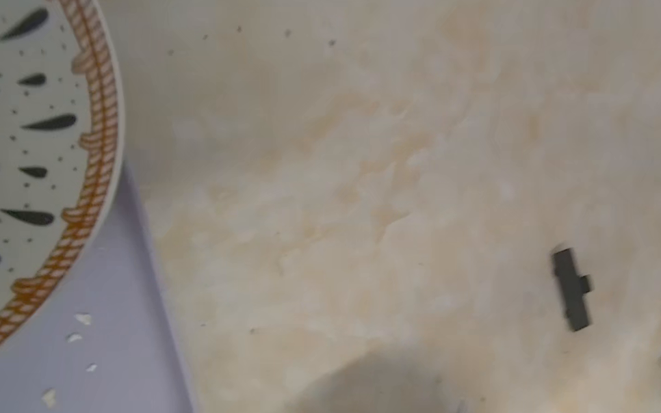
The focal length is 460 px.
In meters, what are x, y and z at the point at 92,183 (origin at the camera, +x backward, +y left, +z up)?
(-0.174, 0.073, 0.005)

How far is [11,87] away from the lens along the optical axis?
0.19m

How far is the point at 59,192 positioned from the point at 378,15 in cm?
18.5

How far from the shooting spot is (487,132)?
11.86 inches

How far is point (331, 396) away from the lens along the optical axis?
229mm

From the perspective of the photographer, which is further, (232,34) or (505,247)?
(505,247)

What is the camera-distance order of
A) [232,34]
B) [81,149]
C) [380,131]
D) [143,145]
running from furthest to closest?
[380,131] → [232,34] → [143,145] → [81,149]

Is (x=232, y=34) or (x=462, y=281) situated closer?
(x=232, y=34)

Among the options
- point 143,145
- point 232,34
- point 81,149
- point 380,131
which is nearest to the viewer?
point 81,149

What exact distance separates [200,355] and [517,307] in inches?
7.54

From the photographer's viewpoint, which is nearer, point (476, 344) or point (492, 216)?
point (476, 344)

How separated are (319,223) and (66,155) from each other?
0.10 m

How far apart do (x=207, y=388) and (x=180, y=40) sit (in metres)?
0.14

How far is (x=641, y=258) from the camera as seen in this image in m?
0.34

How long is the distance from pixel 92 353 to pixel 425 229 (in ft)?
0.55

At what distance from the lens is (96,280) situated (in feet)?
0.67

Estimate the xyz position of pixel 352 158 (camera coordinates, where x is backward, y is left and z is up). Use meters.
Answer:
(-0.259, -0.014, 0.023)

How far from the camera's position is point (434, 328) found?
0.844 ft

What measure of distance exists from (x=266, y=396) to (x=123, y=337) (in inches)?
2.44

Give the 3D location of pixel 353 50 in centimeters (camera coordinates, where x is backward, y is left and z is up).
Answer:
(-27.2, -1.6, 7.8)

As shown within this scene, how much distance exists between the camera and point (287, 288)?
23.2cm

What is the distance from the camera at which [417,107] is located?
282mm

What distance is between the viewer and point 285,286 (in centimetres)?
23.2
